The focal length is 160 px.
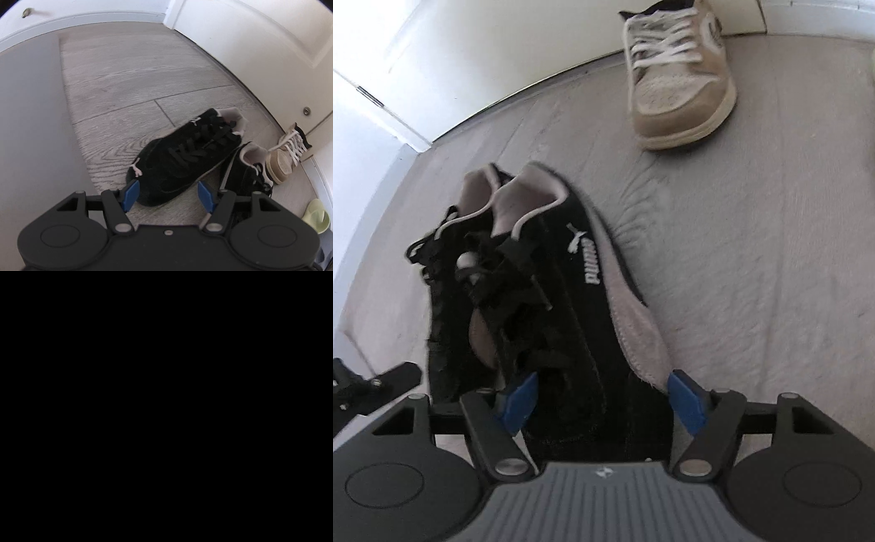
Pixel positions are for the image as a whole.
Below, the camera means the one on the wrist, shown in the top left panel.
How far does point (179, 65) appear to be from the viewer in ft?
1.49

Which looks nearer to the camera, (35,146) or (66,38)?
(35,146)

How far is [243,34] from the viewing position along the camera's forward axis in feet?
1.39

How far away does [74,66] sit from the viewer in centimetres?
30.8

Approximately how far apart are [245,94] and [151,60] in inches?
14.11

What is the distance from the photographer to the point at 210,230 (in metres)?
0.06

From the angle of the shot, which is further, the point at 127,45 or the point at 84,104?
the point at 127,45

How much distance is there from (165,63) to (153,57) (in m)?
0.05

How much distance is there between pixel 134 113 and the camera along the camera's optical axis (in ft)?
0.96

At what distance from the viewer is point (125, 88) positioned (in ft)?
1.05

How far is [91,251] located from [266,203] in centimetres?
9.2

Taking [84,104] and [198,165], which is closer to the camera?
[198,165]

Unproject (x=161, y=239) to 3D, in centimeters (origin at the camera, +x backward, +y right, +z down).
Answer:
(-5.3, -0.3, 3.7)

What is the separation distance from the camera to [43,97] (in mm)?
234

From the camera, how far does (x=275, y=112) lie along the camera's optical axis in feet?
1.52

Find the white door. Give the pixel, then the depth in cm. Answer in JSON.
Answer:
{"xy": [260, 52], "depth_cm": 41.1}

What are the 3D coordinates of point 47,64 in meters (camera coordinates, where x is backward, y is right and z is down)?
(-0.282, -0.333, -0.218)

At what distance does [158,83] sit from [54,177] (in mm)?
306
